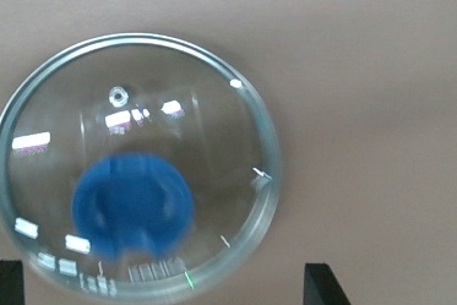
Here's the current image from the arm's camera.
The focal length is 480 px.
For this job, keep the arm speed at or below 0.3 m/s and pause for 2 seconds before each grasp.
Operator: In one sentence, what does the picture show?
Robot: The picture shows a see-through round lid with a blue knob, seen from above on a plain surface.
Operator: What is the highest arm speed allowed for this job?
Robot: 0.3 m/s
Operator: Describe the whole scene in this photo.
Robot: A round, clear lid with a blue knob lies on a plain grey-brown surface, with bright reflections scattered across it. Two dark gripper tips show at the bottom edge of the picture.
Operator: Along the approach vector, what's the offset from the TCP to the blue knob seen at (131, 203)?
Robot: 2.8 inches
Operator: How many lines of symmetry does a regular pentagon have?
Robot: A regular pentagon has five lines of symmetry.
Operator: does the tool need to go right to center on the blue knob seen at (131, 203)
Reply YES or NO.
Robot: NO
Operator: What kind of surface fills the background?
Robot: A plain grey-brown surface
